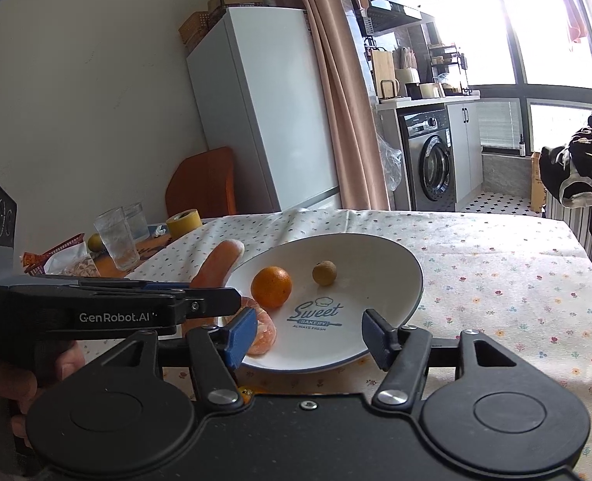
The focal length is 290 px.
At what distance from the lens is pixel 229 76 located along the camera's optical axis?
0.996m

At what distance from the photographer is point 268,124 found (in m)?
1.027

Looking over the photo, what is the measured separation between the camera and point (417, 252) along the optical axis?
338 millimetres

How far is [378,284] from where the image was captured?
0.924ft

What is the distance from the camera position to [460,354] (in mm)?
70

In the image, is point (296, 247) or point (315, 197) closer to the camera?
point (296, 247)

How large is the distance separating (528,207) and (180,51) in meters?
2.661

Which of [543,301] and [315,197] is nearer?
[543,301]

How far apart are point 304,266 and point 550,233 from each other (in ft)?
1.129

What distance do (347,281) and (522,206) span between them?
2371 mm

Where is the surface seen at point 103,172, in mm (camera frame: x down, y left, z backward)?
(-326, 924, -1136)

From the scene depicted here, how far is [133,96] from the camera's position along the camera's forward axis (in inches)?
44.78

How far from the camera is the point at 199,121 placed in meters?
1.367

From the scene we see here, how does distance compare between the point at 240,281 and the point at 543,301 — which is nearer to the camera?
the point at 543,301

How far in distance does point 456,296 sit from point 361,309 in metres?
0.095

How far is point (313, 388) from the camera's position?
202mm

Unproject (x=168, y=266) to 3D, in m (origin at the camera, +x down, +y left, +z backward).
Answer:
(0.045, 0.230, -0.486)

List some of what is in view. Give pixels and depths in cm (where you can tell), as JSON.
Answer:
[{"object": "orange fruit", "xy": [244, 394]}, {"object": "small brown fruit", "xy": [324, 273], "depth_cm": 31.0}, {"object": "yellow tape roll", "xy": [183, 223], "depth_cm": 60.9}]
